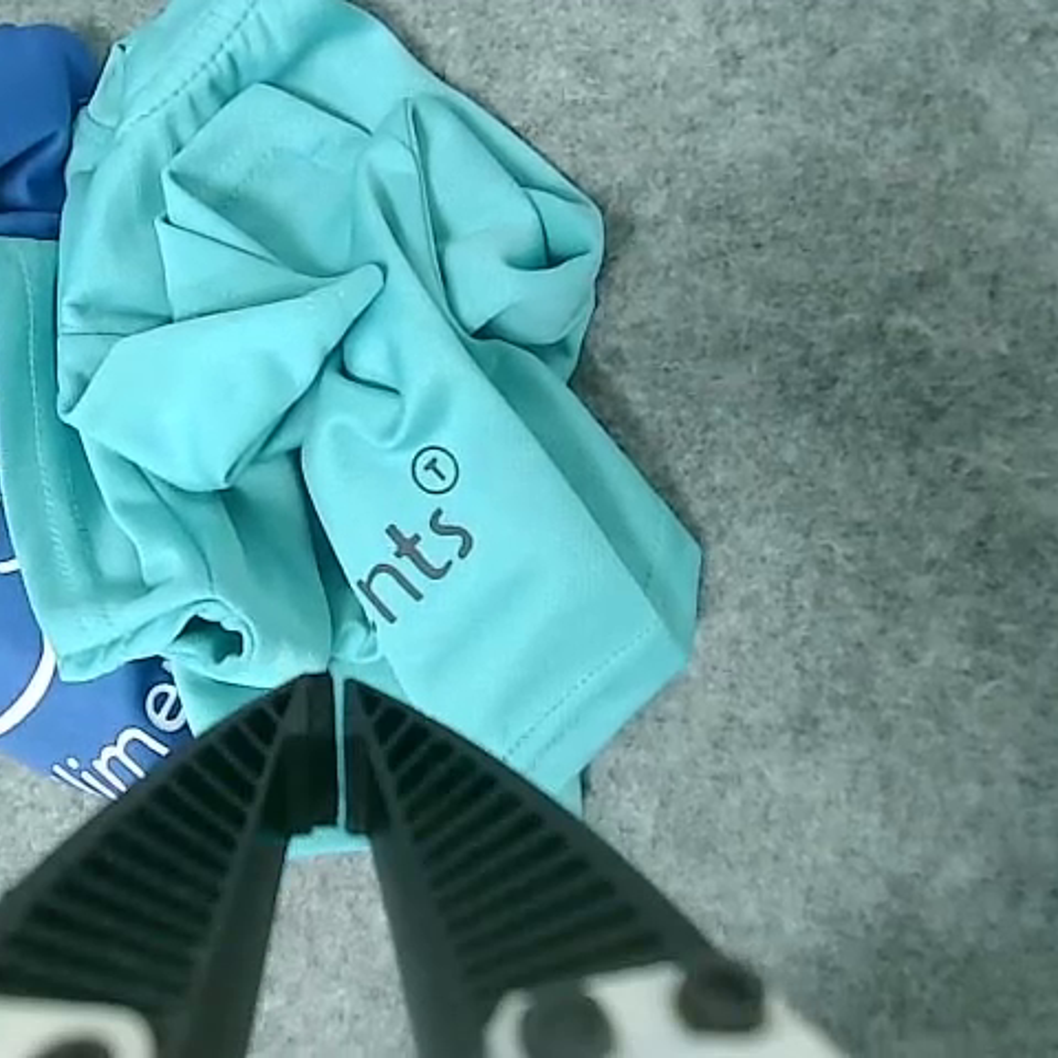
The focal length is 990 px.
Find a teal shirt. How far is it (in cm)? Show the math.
Location: (300, 446)
Opposite edges: (6, 509), (584, 339)
Apparent size = √((584 - 6)² + (509 - 339)²) = 602 px
Physical size ≈ 14.9 cm
Distance = focal length · physical size / apparent size = 990 · 14.9 / 602 = 24.5 cm
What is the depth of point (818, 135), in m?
0.249
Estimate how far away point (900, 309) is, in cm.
24.8
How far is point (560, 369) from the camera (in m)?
0.253
